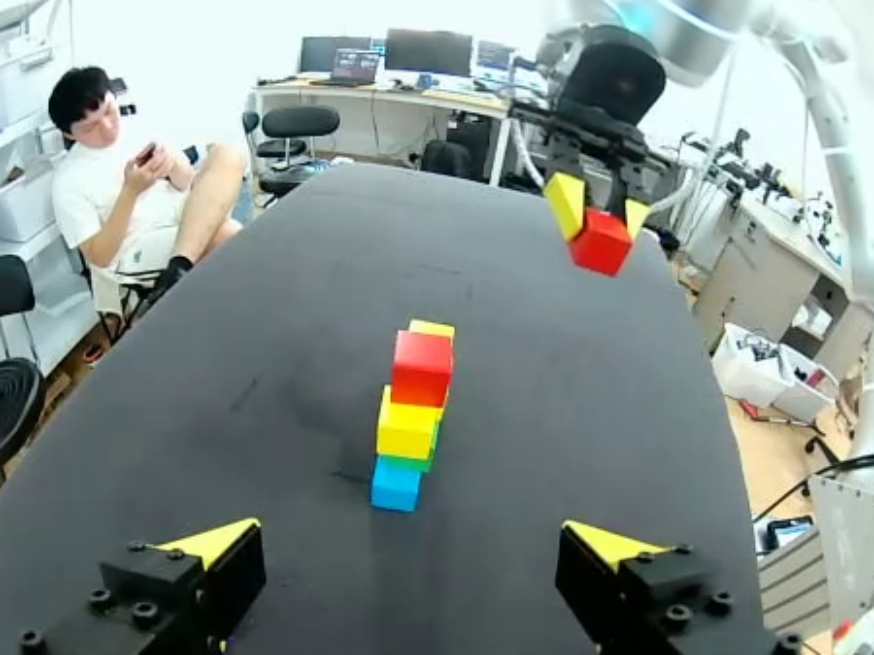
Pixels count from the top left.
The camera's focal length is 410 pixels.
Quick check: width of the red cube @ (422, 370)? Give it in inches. about 1.2 inches
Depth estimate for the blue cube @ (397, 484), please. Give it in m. about 0.260 meters
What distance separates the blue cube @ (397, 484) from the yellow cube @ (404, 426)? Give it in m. about 0.059 meters
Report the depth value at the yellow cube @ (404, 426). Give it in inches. about 8.7 inches
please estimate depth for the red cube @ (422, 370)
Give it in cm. about 21.1 centimeters
